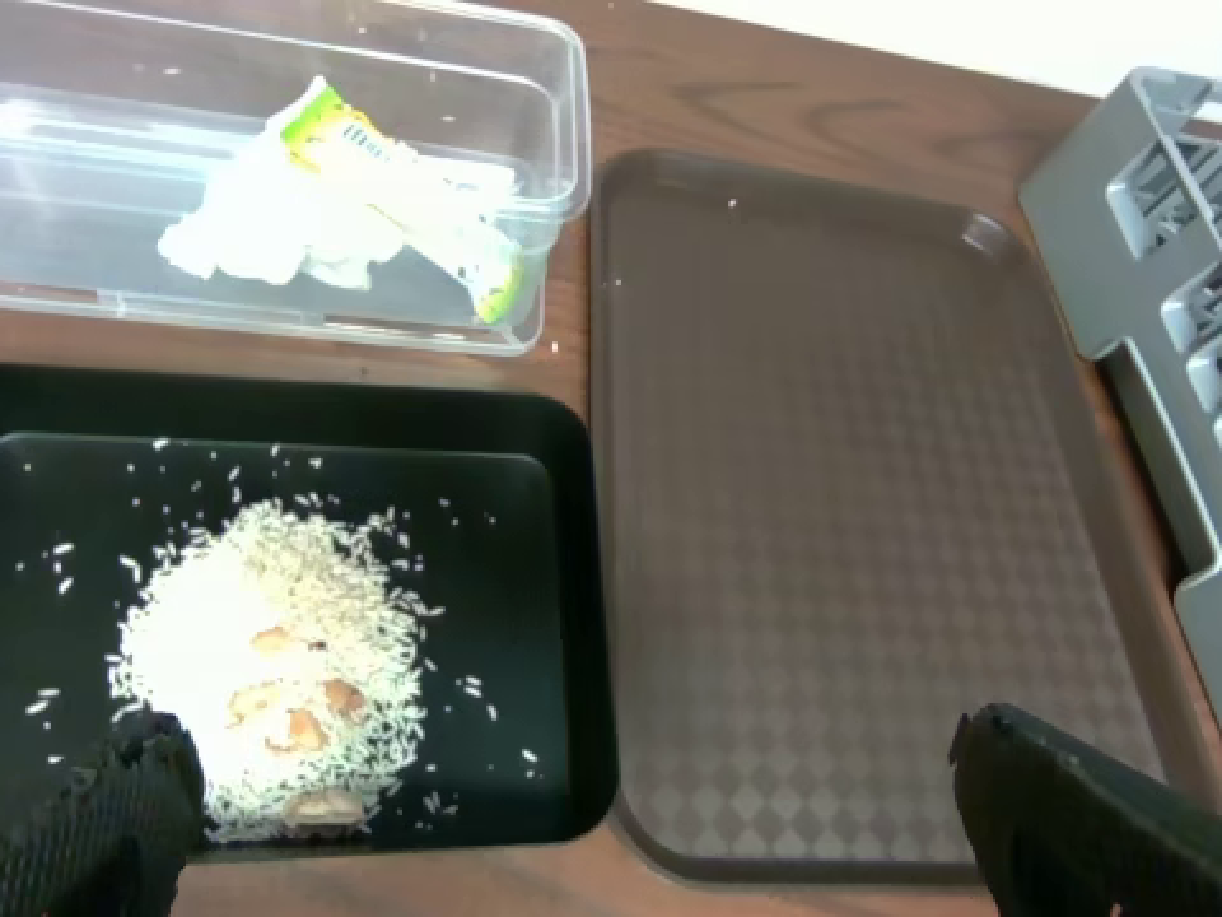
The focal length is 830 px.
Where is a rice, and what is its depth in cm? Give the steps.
Location: (291, 574)
Edge pixels: (191, 538), (375, 804)
Size in the image = √((375 − 191)² + (804 − 538)²) = 323 px
True size ≈ 13.4 cm
Depth = focal length × true size / size in the image = 830 × 13.4 / 323 = 34.4 cm
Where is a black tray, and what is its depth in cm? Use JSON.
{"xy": [19, 444], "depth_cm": 35.4}
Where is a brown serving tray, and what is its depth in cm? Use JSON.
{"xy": [874, 574], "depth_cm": 41.2}
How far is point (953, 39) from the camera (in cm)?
63.4
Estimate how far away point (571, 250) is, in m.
0.470
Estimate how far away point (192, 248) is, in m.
0.369
